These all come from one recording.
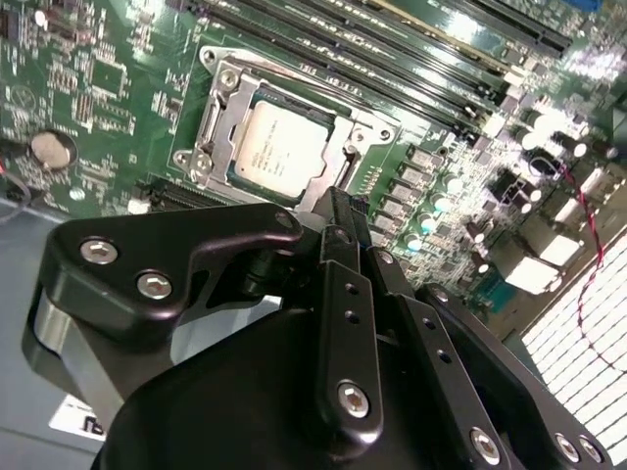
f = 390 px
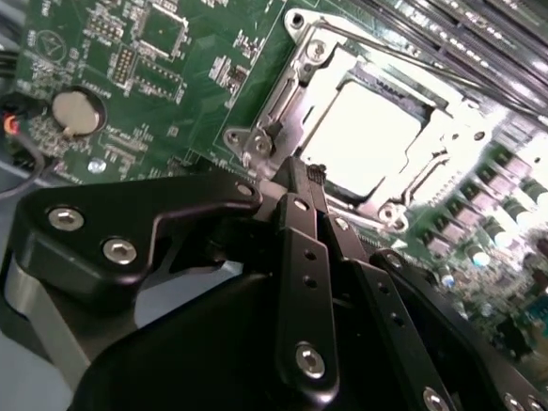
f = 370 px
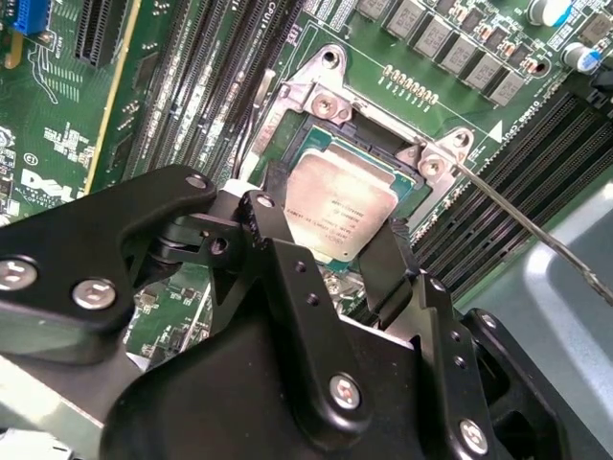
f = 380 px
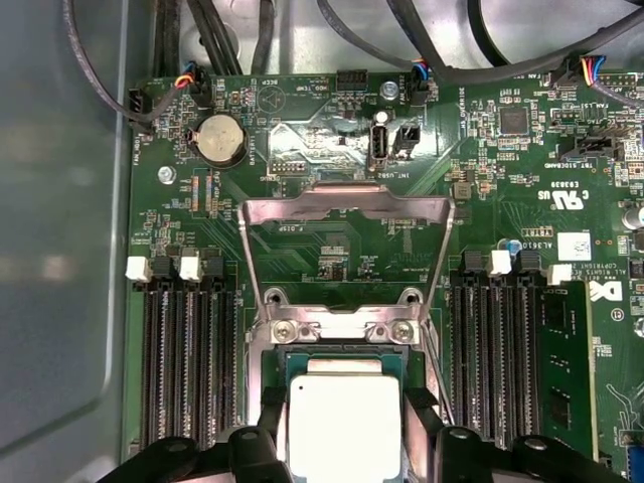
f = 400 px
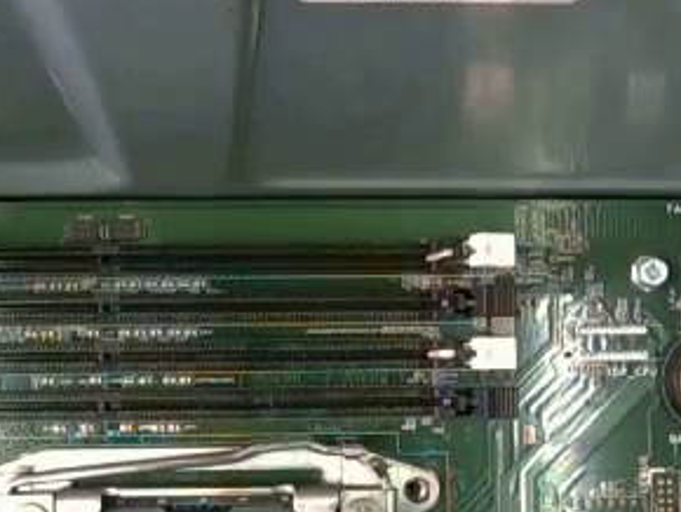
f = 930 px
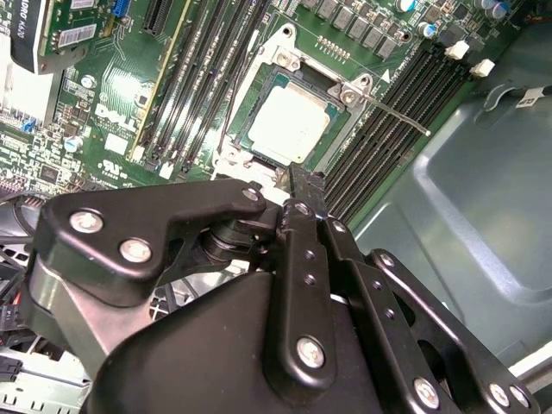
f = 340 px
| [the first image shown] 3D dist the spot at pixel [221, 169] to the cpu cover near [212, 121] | 2.5 cm. |
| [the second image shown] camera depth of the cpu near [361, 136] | 15.9 cm. |
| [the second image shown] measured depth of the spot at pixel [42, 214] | 6.9 cm. |
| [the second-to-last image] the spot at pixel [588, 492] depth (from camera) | 20.3 cm. |
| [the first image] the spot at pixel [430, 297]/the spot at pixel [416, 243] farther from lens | The spot at pixel [416, 243]. |
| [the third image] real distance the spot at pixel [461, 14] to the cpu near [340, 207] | 7.4 cm. |
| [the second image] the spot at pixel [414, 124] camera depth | 15.6 cm. |
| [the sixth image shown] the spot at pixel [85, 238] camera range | 6.6 cm. |
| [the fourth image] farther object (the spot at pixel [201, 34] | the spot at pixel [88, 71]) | The spot at pixel [201, 34]. |
